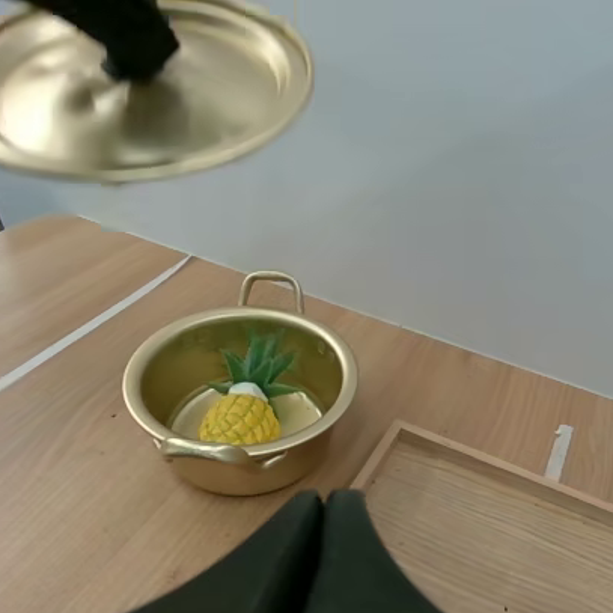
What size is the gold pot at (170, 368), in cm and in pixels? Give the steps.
Actual span ≈ 16.0 cm
Edge pixels: (188, 316), (311, 471)
Span in pixels = √((311 − 188)² + (471 − 316)²) = 198 px
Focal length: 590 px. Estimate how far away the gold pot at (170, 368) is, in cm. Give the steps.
Depth = focal length × actual span ÷ span in pixels = 590 × 16.0 ÷ 198 = 47.7 cm
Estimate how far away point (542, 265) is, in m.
0.506
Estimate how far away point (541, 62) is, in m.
0.415
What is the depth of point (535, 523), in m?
0.422
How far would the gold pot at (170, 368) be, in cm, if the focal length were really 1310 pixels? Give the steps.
Depth = focal length × actual span ÷ span in pixels = 1310 × 16.0 ÷ 198 = 105.9 cm
